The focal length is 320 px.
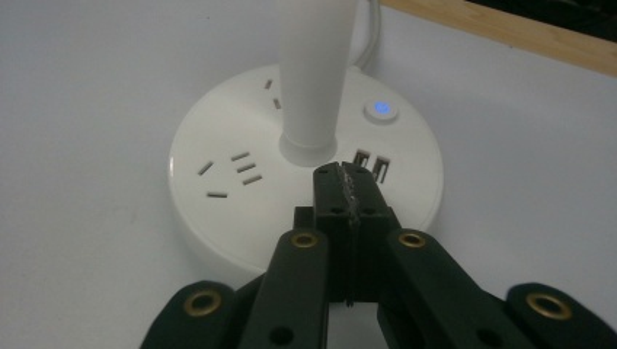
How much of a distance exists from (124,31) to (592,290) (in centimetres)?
31.2

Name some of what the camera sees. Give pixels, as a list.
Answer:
- USB ports (379,167)

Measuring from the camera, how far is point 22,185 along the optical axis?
0.493 feet

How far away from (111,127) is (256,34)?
12.0cm

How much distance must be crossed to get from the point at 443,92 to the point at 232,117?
0.143 m

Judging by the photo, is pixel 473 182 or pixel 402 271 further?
pixel 473 182

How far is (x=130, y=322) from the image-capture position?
120mm

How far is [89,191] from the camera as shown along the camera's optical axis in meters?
0.150

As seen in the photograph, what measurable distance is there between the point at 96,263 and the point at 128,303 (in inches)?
0.93

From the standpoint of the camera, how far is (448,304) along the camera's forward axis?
0.052m

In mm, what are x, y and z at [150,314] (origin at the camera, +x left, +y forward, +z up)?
(61, 122, -54)

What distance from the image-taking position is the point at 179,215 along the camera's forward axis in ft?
0.376

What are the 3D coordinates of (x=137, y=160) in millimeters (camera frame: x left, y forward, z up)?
(87, 162, 8)

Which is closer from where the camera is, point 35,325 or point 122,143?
point 35,325

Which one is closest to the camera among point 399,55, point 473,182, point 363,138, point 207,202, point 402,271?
point 402,271

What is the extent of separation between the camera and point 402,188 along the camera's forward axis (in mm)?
125

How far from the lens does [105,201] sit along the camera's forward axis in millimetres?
148

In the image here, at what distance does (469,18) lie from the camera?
300mm
